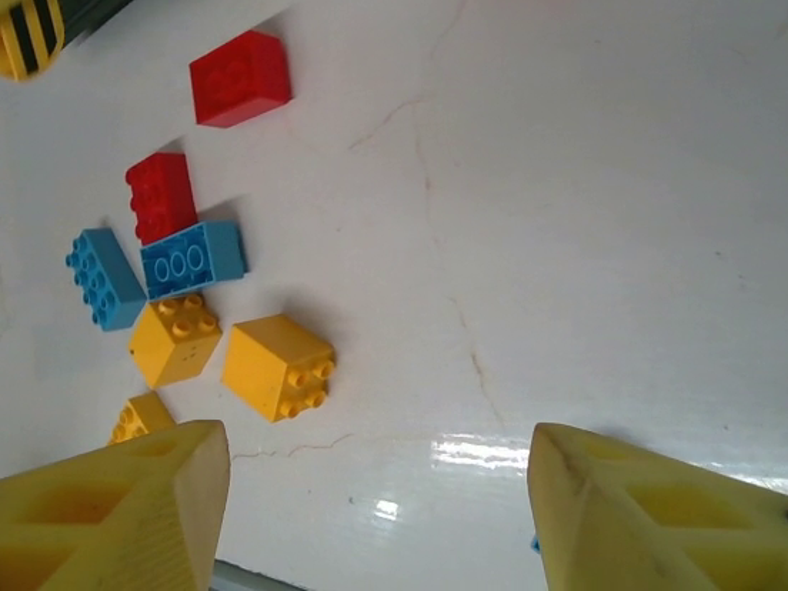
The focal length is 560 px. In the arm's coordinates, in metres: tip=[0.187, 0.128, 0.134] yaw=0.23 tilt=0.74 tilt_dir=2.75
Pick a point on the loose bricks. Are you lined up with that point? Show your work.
Loose bricks: at (194, 259)
Where the gripper would land if lowered vertically: (592, 328)
Gap right in the image ≈ -0.198 m
Gap up in the image ≈ 0.014 m
Image right, in the arm's axes = (cos(yaw), sin(yaw)) = (cos(0.23), sin(0.23)) = (0.974, 0.228)
Image up, in the arm's axes = (-sin(yaw), cos(yaw)) = (-0.228, 0.974)
Move = gap right · image right + gap up · image up = -0.198 · (0.974, 0.228) + 0.014 · (-0.228, 0.974) = (-0.196, -0.032) m
New position = tip + move = (0.187, 0.128) + (-0.196, -0.032) = (-0.009, 0.096) m
Length of the move = √((-0.196)² + (-0.032)²) = 0.199 m
Lined up (within 0.02 m)? 0.199 ≥ 0.02, so no
